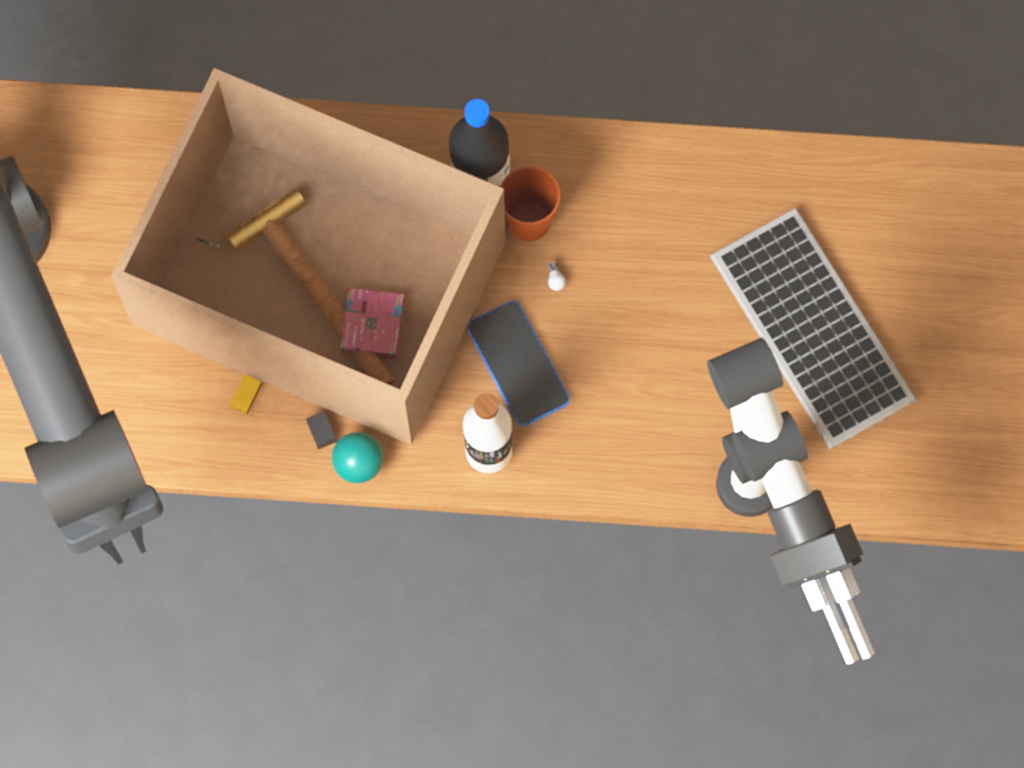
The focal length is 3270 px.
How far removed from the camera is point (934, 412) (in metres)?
4.23

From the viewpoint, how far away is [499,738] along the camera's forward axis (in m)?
4.89

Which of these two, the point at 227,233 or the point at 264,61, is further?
the point at 264,61

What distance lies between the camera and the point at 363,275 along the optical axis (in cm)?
428.3

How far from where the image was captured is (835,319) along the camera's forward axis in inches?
167.22

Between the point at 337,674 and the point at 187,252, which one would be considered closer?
the point at 187,252

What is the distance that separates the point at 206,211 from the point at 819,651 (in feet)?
4.04

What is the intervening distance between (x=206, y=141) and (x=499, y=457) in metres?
0.56

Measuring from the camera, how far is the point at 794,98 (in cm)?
514.7

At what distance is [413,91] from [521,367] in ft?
3.37

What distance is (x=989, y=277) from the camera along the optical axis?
14.036 feet

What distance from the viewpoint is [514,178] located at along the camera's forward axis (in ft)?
13.86

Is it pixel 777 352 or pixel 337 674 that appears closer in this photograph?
pixel 777 352

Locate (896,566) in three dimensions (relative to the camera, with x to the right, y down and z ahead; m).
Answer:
(0.582, 0.276, 4.951)

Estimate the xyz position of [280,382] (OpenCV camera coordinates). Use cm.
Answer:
(-29.8, -0.2, 421.1)

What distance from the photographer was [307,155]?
4270 millimetres

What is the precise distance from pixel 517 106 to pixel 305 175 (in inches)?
35.02
